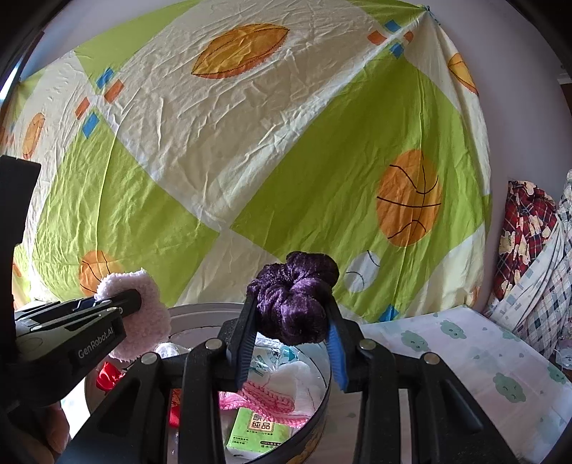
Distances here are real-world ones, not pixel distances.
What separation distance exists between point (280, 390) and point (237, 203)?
9.10 inches

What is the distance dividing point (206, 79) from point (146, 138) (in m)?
0.125

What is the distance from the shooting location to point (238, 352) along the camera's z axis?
0.076 m

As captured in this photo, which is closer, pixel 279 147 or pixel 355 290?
pixel 279 147

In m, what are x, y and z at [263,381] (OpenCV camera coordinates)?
(-0.021, 0.116, 0.161)

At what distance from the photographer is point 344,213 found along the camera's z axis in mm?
324

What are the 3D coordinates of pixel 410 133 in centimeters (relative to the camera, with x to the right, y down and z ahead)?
(20.5, -19.0, 29.3)

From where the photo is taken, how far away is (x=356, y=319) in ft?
1.180

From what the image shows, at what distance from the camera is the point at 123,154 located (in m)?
0.243

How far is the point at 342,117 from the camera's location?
0.274 meters

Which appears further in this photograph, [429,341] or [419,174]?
[419,174]

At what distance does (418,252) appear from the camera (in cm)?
33.6

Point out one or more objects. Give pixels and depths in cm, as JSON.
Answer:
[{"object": "purple scrunchie", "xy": [295, 299], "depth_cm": 10.5}, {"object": "green packet", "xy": [257, 428], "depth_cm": 13.7}]

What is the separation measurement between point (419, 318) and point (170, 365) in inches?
16.41

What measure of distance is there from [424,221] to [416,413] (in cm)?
34.8

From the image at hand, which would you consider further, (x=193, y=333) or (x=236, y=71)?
(x=193, y=333)

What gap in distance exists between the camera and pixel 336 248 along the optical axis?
335 millimetres

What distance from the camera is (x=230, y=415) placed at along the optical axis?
0.155 meters
